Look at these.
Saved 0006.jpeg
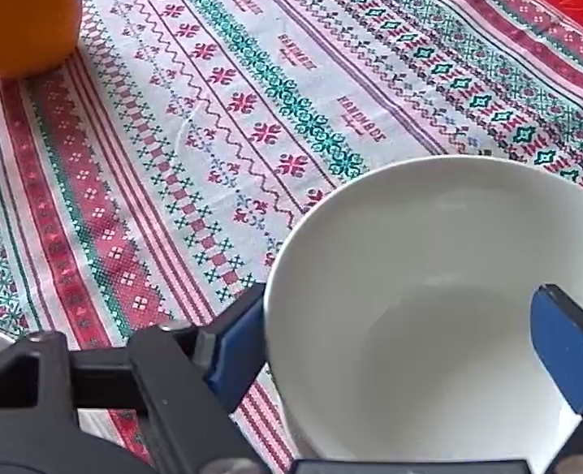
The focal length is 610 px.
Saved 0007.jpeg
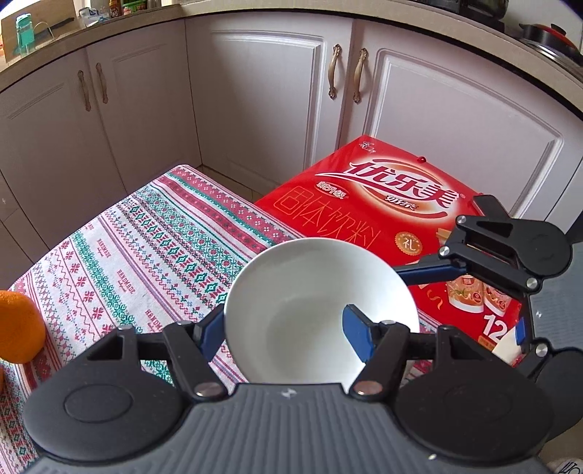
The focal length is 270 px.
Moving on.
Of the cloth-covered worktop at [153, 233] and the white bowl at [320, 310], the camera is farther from the cloth-covered worktop.
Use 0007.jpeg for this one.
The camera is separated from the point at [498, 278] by 12.2 centimeters.
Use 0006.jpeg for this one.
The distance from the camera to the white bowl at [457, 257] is 17.8 centimeters.
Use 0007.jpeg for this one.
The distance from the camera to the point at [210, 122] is 95.1 centimeters.
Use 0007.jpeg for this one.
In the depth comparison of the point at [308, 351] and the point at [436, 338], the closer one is the point at [436, 338].
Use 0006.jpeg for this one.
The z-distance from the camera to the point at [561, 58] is 34.8 centimeters.
